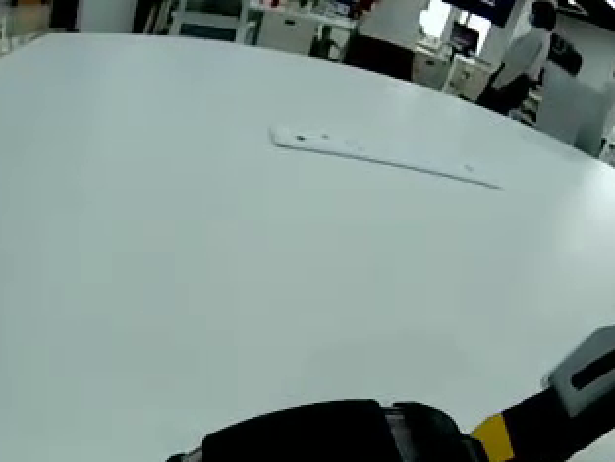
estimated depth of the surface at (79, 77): 45.9 centimetres
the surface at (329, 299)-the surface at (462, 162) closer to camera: the surface at (329, 299)
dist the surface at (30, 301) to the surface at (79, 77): 40.5 centimetres
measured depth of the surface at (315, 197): 32.4 centimetres
